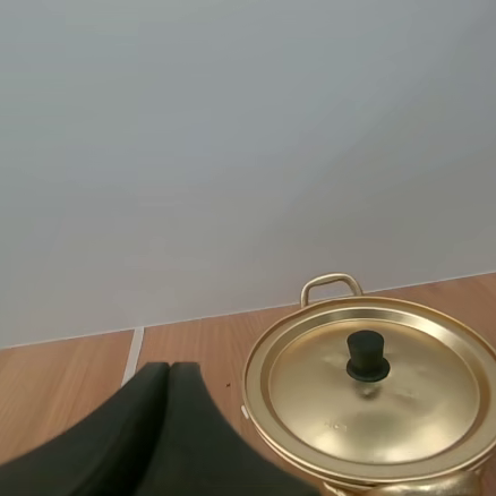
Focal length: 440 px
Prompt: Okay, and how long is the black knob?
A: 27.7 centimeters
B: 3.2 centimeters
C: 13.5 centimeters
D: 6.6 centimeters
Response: B

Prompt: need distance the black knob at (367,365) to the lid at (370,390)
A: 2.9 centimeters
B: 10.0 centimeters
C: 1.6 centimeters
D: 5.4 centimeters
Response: C

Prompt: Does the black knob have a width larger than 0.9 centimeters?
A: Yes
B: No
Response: A

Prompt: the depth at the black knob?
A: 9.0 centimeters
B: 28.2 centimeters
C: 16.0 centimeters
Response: B

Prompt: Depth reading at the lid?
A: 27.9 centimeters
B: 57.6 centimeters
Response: A

